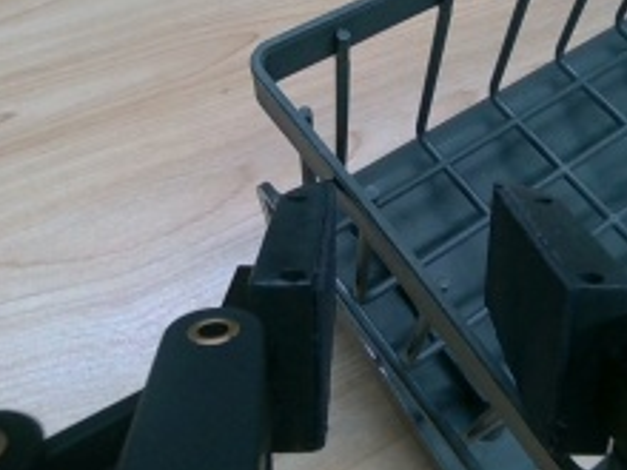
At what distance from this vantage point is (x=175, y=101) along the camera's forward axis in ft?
0.787

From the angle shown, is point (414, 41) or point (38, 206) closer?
point (38, 206)

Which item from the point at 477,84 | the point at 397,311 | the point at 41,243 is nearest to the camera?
the point at 397,311

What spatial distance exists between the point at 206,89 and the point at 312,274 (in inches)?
7.10

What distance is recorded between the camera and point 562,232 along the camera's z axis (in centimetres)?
8.5

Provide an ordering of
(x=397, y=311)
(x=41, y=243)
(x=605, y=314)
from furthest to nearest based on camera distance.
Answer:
(x=41, y=243) > (x=397, y=311) > (x=605, y=314)

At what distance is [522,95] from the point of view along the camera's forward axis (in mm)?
222

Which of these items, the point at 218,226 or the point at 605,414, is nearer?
the point at 605,414

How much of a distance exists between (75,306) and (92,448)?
0.147m

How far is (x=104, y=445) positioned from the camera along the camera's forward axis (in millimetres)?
67

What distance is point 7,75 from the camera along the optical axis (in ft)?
0.808

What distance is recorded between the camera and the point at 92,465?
6.6 centimetres

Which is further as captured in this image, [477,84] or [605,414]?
[477,84]

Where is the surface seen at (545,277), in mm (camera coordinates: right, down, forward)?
(30, 6, 79)

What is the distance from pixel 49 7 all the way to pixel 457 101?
0.175 metres

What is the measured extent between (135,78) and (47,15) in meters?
0.053

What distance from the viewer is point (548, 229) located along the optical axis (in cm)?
8.6

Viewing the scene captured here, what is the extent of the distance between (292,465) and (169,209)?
95mm

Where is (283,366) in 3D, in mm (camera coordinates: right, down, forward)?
(-4, 16, 79)

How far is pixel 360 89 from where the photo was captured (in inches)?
9.52

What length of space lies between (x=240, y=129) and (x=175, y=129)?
2.4 centimetres

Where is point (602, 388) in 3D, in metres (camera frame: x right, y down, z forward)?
(0.037, 0.019, 0.077)

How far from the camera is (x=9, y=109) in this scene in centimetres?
23.9
